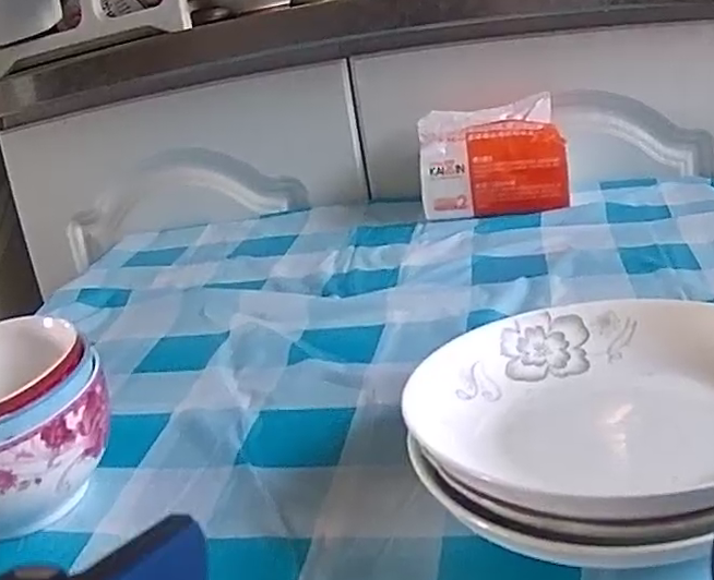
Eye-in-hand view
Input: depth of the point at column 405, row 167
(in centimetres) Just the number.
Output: 77.3
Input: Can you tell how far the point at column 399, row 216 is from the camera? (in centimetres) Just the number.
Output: 72.7
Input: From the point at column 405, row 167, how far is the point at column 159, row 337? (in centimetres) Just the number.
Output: 32.0
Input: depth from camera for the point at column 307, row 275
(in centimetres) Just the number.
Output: 63.1
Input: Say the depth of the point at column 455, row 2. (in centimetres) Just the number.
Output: 68.5
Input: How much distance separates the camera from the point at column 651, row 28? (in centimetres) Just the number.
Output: 68.9
